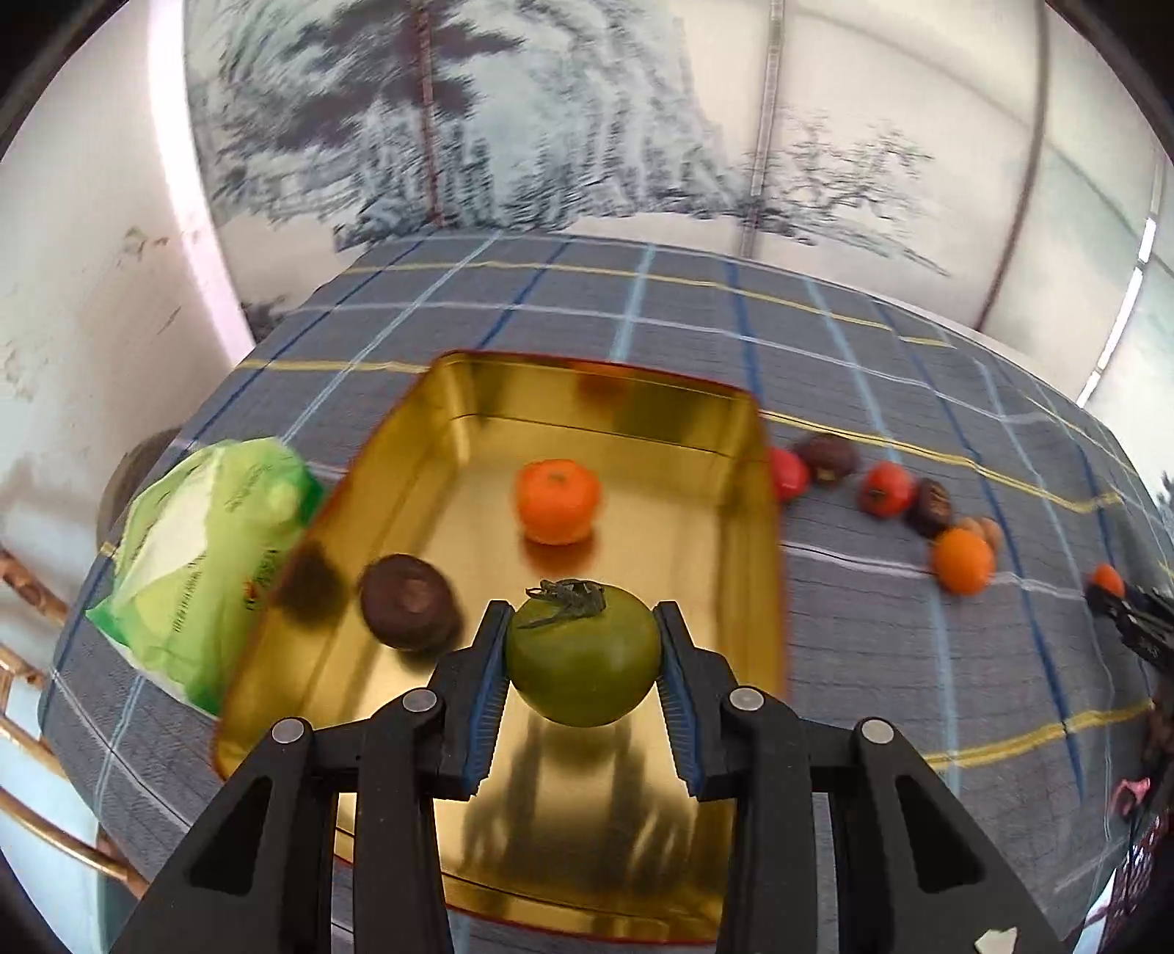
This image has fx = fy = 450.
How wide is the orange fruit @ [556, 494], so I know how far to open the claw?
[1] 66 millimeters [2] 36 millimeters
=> [2] 36 millimeters
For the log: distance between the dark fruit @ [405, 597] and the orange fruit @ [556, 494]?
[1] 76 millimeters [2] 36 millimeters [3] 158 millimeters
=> [1] 76 millimeters
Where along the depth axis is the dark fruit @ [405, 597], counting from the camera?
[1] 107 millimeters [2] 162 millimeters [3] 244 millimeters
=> [2] 162 millimeters
